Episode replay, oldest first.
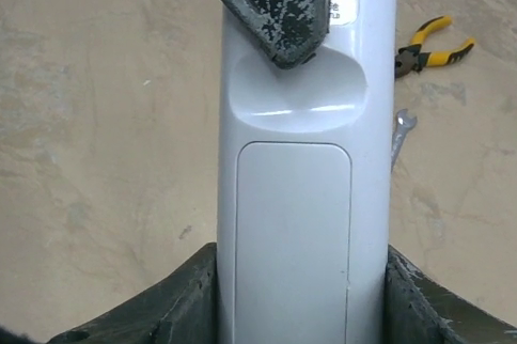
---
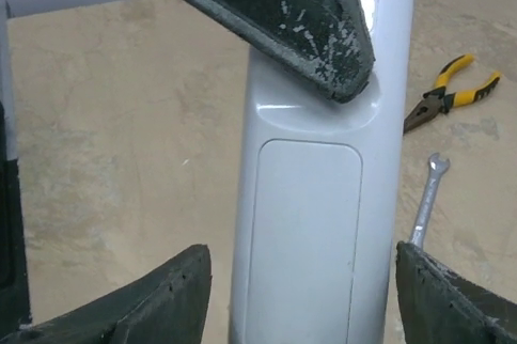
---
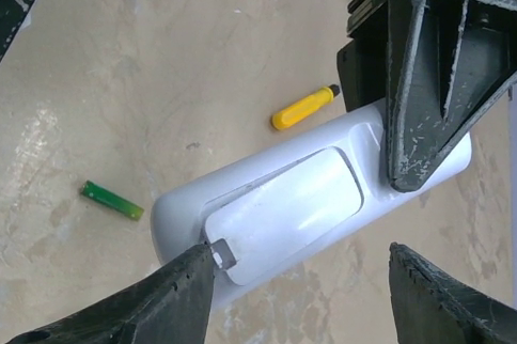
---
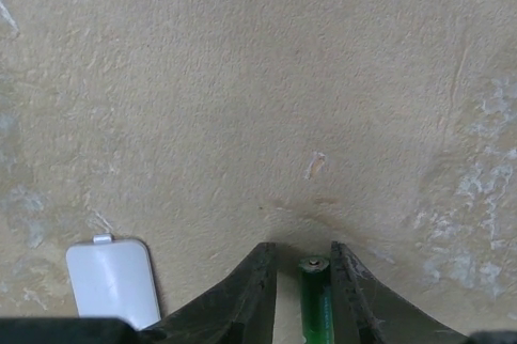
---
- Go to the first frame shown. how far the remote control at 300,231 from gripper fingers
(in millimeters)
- 39 mm
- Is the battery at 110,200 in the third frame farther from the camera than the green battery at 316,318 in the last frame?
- Yes
